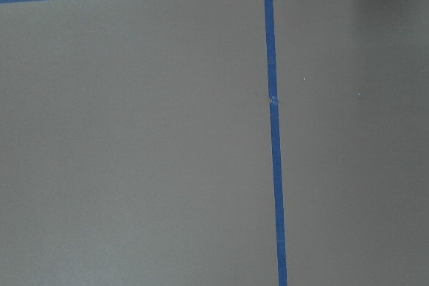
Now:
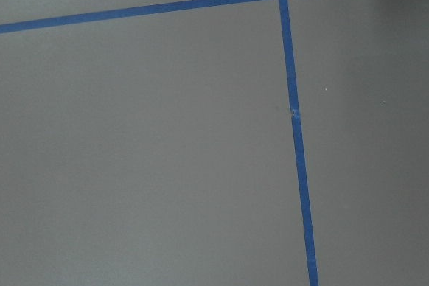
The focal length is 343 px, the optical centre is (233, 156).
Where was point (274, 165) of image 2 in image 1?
[250, 149]
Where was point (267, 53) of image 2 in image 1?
[250, 40]
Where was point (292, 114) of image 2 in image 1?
[270, 101]
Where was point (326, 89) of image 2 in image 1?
[304, 78]
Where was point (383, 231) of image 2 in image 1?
[349, 217]
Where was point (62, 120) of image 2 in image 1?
[47, 94]
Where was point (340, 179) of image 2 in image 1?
[312, 165]
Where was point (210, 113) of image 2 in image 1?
[191, 96]
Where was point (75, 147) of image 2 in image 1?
[59, 121]
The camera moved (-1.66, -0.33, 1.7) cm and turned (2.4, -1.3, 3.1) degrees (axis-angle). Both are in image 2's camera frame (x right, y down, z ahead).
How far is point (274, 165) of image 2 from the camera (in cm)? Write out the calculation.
Same point in image 1: (250, 149)
Lens distortion: small
With the camera's turn undone = (250, 149) rotated by (-2.4, 1.3, -3.1) degrees = (258, 162)
Shift in x = 258 - 274 = -16 px
Pixels from centre = 258 - 233 = 25 px
Depth = (focal length * move right - pixels from centre * move ahead) / shift = (343 * (-1.66) - 25 * 1.7) / (-16) = (-569.38 - 42.5) / (-16) = -611.88 / (-16) = 38.2 cm
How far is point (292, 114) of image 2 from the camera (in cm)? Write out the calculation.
Same point in image 1: (270, 101)
Lens distortion: small
With the camera's turn undone = (270, 101) rotated by (-2.4, 1.3, -3.1) degrees = (275, 113)
Shift in x = 275 - 292 = -17 px
Pixels from centre = 275 - 233 = 42 px
Depth = (focal length * move right - pixels from centre * move ahead) / shift = (343 * (-1.66) - 42 * 1.7) / (-17) = (-569.38 - 71.4) / (-17) = -640.78 / (-17) = 37.7 cm
